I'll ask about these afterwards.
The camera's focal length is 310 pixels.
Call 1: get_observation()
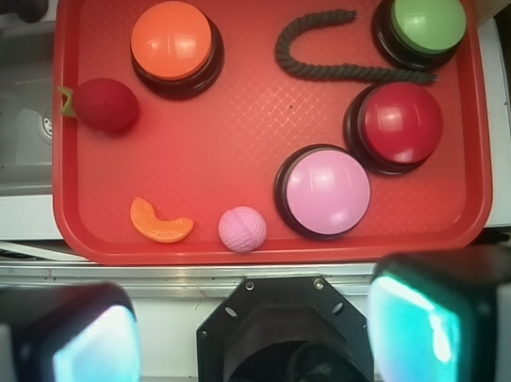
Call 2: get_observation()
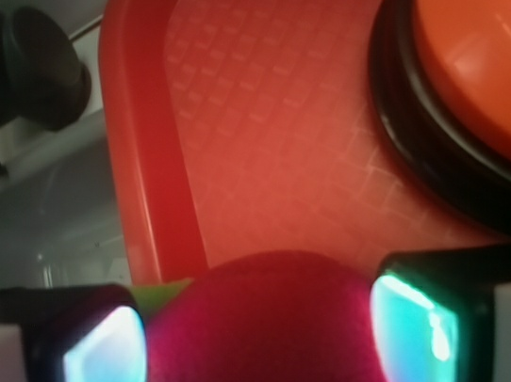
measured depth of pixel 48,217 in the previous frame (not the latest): 30cm
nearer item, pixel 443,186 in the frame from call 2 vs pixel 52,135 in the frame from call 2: pixel 443,186 in the frame from call 2
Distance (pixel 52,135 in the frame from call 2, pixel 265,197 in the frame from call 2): 11cm
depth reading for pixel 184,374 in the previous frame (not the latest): 29cm
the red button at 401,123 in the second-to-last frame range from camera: 26cm
